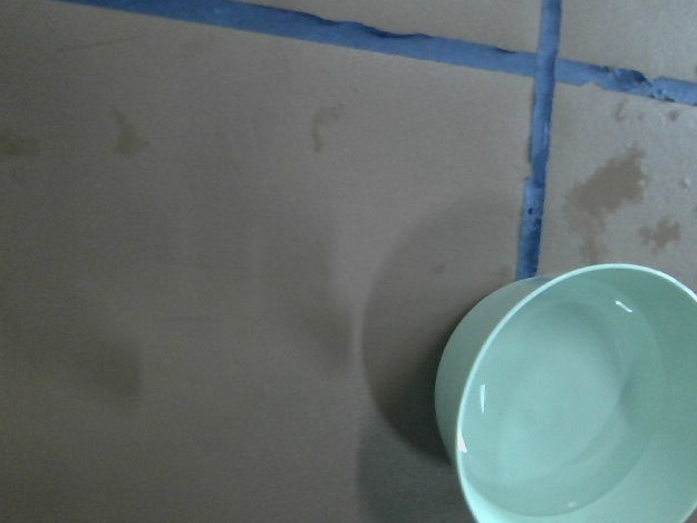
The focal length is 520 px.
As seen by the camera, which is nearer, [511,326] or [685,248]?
[511,326]

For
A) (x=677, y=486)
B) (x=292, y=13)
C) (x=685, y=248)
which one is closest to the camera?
(x=292, y=13)

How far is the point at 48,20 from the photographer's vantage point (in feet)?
0.562

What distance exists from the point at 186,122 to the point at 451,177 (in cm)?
10.4

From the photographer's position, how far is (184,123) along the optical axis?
18.5 centimetres

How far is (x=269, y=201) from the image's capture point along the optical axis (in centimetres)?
19.5

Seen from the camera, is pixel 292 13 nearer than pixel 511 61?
Yes

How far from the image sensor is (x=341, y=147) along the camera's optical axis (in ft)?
0.654

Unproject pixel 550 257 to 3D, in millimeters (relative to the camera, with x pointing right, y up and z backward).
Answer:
(88, 2, -227)

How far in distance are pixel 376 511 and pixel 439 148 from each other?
0.505 feet

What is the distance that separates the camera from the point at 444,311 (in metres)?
0.217

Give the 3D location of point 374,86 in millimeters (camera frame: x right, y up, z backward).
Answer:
(10, 67, -200)

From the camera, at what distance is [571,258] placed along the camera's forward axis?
23.0cm

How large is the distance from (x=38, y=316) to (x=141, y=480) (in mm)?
72

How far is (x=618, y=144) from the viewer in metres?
0.229

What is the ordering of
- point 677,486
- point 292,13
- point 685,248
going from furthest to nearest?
point 685,248, point 677,486, point 292,13

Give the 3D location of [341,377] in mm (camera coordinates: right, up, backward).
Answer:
(-3, -47, -209)

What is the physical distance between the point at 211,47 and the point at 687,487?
252mm

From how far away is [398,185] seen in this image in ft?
0.678

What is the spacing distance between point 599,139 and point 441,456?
154 millimetres

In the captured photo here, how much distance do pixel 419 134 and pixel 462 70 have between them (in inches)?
1.22

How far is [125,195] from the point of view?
0.599 feet
